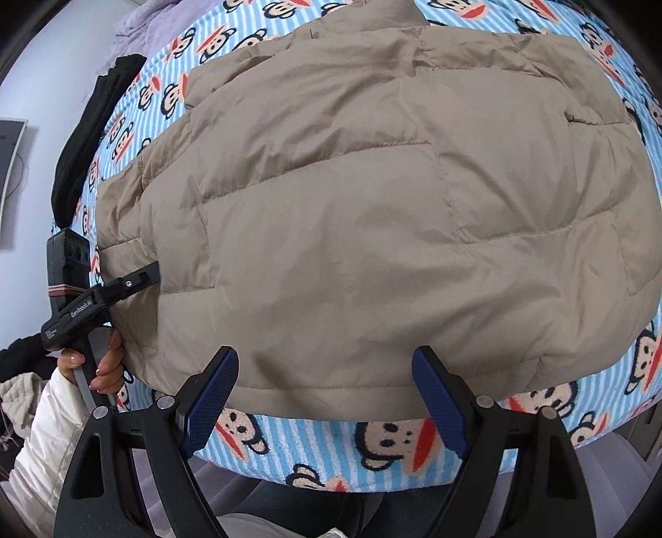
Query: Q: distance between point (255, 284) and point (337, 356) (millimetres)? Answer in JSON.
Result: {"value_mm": 60}
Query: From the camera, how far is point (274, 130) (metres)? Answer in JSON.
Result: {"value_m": 0.124}
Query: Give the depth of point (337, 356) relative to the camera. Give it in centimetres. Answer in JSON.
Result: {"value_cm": 13.2}
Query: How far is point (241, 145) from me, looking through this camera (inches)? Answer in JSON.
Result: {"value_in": 5.2}
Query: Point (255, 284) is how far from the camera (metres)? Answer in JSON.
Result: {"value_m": 0.138}
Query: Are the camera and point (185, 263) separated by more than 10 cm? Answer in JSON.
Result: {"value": true}
